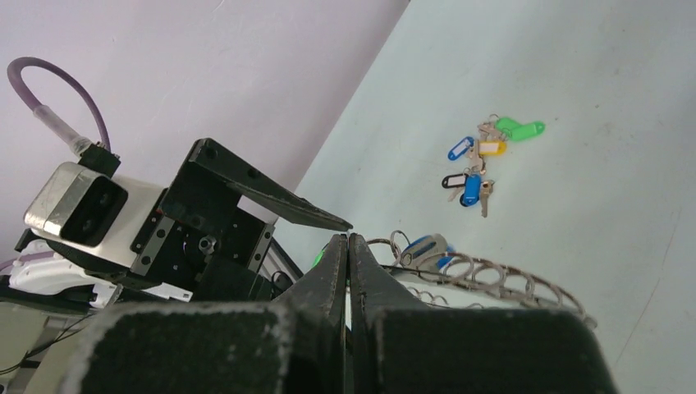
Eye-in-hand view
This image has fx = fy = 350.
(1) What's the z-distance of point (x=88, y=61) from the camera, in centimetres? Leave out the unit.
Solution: 61.7
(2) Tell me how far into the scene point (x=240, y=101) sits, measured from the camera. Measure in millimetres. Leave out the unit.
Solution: 782
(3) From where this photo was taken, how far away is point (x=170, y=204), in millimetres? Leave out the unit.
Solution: 236
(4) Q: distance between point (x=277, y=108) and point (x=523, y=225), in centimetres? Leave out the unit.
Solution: 60.1
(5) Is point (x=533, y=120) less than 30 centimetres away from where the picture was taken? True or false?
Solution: false
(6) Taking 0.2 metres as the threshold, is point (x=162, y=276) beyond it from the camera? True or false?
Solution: true
